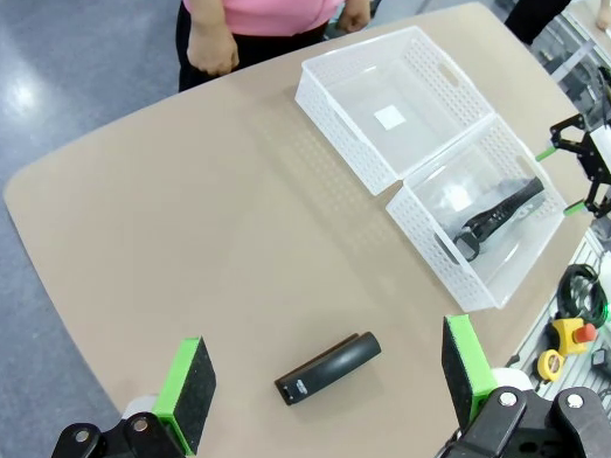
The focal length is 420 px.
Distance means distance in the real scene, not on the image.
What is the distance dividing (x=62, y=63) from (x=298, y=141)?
150.8 centimetres

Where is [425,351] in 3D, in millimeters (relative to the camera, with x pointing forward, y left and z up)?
(534, -161, -163)

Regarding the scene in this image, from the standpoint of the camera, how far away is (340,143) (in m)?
0.593

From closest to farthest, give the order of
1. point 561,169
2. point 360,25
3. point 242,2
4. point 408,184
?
1. point 408,184
2. point 242,2
3. point 561,169
4. point 360,25

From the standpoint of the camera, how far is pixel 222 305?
472mm

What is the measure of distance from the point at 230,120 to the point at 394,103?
292 mm

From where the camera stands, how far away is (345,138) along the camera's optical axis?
577 millimetres

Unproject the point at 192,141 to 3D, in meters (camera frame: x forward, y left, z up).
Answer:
(0.539, 0.150, 0.115)

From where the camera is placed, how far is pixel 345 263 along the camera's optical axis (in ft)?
1.790

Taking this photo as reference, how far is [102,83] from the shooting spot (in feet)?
5.080

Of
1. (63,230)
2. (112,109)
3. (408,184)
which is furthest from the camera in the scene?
(112,109)

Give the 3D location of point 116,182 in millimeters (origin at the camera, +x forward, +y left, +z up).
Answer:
(482, 232, 56)

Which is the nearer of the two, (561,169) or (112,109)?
(561,169)

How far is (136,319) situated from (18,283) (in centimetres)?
105.7

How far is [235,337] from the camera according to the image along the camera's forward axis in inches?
18.19

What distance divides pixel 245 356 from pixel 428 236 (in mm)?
282

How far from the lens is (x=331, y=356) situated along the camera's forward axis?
0.447 meters

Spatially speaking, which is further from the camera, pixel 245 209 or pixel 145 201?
pixel 245 209

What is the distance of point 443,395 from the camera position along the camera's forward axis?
0.517 m

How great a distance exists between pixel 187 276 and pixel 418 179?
13.86 inches

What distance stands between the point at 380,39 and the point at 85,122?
1277 mm

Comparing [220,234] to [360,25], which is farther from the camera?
[360,25]

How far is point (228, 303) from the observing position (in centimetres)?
47.5
